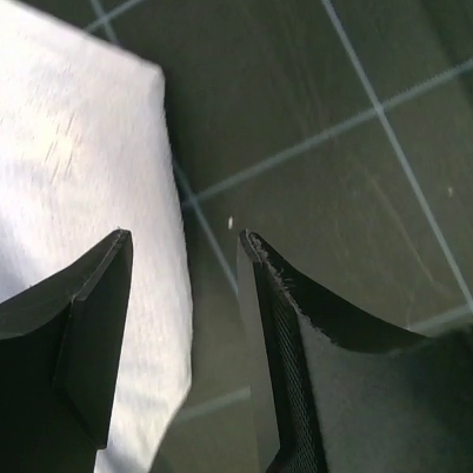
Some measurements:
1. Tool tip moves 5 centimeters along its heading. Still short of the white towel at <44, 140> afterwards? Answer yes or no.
Yes.
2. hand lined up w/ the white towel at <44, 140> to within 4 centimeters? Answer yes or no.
No.
